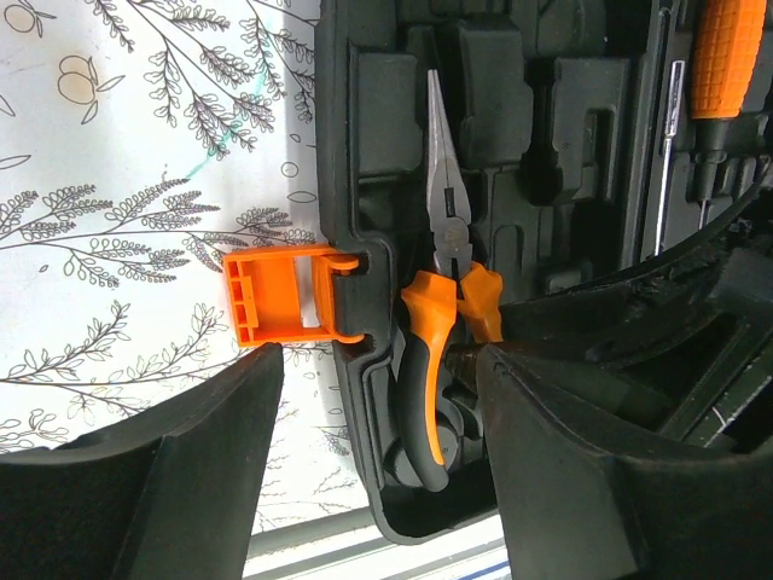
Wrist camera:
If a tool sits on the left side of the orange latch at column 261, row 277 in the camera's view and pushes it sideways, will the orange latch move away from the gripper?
No.
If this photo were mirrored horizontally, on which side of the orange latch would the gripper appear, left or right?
Left.
